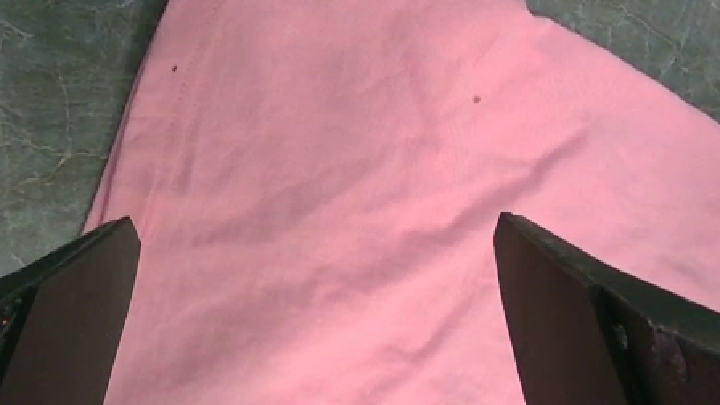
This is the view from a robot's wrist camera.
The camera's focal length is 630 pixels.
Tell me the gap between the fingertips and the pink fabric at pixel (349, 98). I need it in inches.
4.0 in
